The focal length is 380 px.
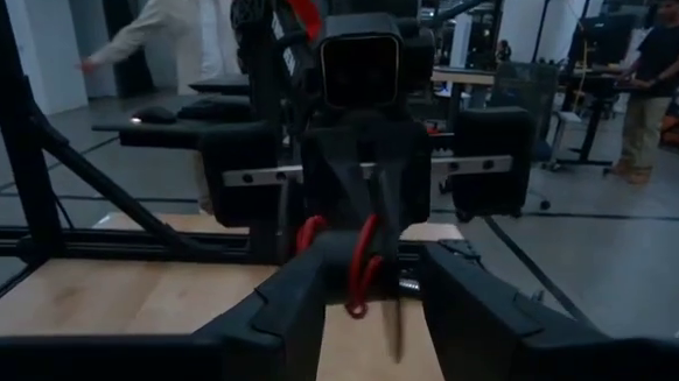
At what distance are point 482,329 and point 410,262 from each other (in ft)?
1.956

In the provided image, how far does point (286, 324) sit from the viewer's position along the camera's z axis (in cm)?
6.1

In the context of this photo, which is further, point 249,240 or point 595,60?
point 595,60

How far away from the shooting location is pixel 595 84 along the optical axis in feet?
11.528

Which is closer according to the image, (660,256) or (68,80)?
(660,256)

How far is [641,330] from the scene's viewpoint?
5.704 ft

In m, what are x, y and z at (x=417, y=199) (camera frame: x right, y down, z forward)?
(0.043, 0.005, 0.213)

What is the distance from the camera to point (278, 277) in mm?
78

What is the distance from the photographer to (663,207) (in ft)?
10.279

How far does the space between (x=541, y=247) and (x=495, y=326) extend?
272.2cm

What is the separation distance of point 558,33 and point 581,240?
2.769m

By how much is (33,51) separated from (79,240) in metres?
4.899

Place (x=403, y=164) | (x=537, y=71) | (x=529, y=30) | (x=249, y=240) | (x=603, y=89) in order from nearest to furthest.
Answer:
1. (x=403, y=164)
2. (x=249, y=240)
3. (x=537, y=71)
4. (x=603, y=89)
5. (x=529, y=30)

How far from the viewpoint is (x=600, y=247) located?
2458 millimetres

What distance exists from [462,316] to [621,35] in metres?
4.574

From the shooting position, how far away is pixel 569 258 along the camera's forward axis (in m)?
2.332

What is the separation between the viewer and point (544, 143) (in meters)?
2.803

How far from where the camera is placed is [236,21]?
20.24 inches

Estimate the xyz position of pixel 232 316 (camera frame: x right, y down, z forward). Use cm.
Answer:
(-1.8, 2.2, 6.4)

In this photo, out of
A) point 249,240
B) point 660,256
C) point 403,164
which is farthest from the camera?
point 660,256

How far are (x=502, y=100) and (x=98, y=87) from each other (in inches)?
203.93

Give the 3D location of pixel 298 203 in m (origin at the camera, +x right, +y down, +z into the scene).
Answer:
(-0.026, 0.008, 0.234)
